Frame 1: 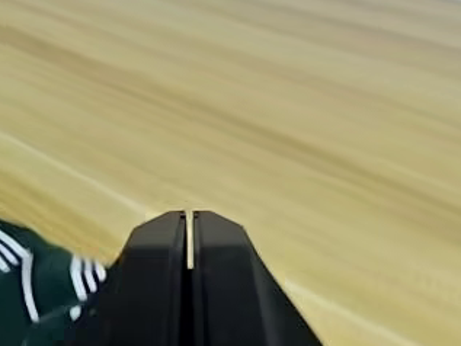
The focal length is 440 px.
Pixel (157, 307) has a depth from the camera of 6.7 cm.
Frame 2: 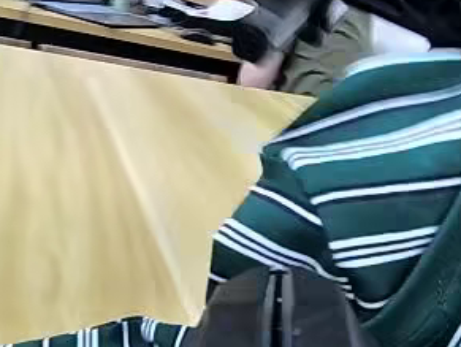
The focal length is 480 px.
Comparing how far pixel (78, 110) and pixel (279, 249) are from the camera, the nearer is pixel (279, 249).
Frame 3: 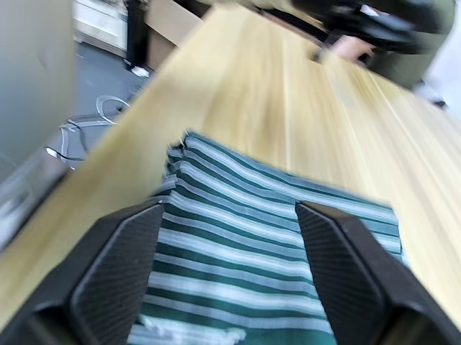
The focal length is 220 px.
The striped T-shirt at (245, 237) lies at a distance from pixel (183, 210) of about 6.3 cm.
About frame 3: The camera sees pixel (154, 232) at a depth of 9.0 cm.
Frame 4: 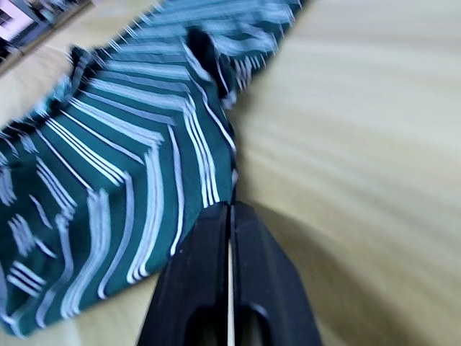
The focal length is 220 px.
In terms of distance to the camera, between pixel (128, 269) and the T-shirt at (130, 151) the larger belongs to the T-shirt at (130, 151).
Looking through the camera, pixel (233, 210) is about 9.4 cm away.
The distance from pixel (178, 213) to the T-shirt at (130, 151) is 7.1 cm.
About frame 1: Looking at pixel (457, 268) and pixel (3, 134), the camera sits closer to pixel (457, 268).
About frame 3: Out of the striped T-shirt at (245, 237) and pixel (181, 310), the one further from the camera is the striped T-shirt at (245, 237).
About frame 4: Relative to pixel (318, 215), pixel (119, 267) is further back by 2.5 cm.
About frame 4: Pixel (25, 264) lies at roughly 13.9 cm from the camera.
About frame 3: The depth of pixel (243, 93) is 39.7 cm.
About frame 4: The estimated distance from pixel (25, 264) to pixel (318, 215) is 18.0 cm.
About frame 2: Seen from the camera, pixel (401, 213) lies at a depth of 13.9 cm.
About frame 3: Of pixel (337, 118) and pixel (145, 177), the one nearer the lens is pixel (145, 177).
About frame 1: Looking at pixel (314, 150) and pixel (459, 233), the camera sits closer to pixel (459, 233).
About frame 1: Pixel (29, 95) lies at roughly 31.4 cm from the camera.
